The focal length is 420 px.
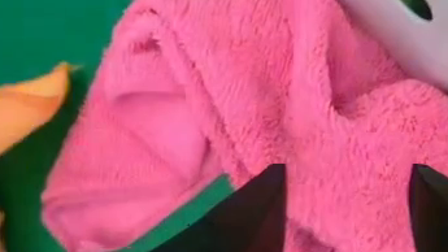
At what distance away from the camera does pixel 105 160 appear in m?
0.191

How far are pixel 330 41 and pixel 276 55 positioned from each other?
2.3 cm

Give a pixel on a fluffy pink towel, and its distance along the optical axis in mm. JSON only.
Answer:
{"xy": [307, 171], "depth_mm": 150}

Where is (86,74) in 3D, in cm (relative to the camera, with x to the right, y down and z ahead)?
(-6.3, -2.4, 20.8)

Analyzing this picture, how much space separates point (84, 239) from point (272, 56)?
113 mm

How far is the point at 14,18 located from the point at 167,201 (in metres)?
0.114

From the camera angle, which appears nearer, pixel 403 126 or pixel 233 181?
pixel 403 126

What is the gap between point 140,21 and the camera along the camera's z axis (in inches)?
6.75

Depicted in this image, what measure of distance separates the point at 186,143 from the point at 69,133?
0.052 m

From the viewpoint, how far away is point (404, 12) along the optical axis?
0.140m

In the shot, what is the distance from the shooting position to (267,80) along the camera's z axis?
16.5 cm

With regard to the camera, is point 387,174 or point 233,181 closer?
point 387,174

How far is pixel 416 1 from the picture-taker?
0.446 feet

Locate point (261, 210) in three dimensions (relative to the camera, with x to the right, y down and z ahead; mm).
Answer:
(7, 15, 77)

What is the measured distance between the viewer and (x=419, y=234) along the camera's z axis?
90 millimetres

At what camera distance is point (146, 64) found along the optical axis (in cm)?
17.5

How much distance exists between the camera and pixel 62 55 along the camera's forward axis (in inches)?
8.28

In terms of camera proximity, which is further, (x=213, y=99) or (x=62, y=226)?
(x=62, y=226)
